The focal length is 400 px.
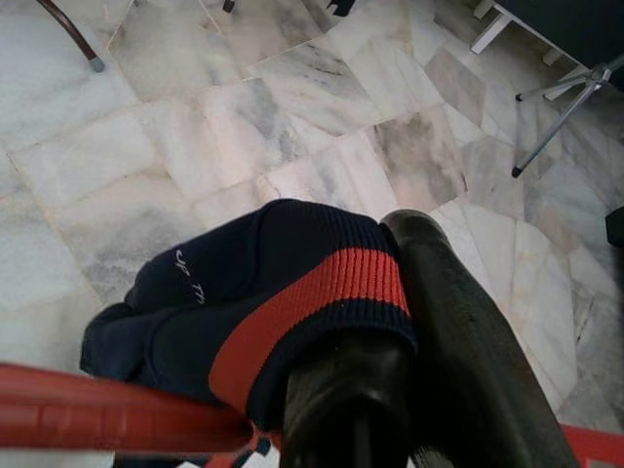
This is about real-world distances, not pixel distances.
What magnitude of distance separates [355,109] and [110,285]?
2.684ft

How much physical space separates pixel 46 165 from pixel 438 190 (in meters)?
1.006

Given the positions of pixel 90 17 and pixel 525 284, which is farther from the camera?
pixel 525 284

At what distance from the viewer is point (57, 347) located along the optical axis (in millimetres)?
693

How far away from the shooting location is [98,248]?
2.544 feet

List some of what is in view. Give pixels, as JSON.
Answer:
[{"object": "hanger bar", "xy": [98, 409]}]

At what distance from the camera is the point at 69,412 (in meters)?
0.093

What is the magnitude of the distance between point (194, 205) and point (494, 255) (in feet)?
2.893

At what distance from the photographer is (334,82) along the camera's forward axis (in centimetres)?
119.4

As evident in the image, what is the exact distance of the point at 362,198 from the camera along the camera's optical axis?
3.512ft

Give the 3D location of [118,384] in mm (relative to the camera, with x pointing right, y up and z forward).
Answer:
(-52, -41, 105)

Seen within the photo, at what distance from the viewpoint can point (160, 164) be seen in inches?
34.84

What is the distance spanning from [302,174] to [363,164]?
197 mm

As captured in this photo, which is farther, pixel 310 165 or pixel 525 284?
pixel 525 284

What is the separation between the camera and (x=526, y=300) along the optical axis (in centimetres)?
117.4

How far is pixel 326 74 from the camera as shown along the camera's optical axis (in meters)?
1.191

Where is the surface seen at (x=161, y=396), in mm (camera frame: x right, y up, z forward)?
(-40, -44, 105)
